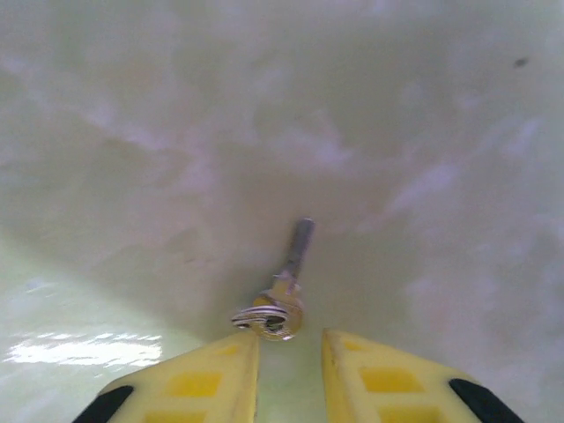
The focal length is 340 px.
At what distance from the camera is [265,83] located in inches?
3.71

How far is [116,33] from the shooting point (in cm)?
9.1

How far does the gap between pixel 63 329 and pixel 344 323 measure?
7.7 cm

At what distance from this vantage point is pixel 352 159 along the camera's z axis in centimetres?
9.7

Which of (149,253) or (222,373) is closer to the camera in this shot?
(222,373)

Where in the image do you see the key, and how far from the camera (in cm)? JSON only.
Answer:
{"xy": [285, 294], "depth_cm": 9.5}

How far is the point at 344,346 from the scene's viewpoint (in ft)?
0.258

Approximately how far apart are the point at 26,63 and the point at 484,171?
0.425 ft

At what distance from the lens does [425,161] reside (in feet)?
0.323

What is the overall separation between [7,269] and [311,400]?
0.090m

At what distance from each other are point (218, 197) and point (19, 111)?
2.22 inches

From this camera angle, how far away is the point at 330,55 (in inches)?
3.76

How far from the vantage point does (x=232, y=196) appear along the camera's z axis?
9.4 centimetres

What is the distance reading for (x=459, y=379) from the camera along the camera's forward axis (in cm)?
6.4

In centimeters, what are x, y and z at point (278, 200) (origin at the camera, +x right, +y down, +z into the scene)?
(-0.2, -0.3, 9.5)

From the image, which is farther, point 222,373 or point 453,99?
point 453,99

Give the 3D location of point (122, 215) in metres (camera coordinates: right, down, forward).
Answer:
(-0.044, 0.001, 0.092)
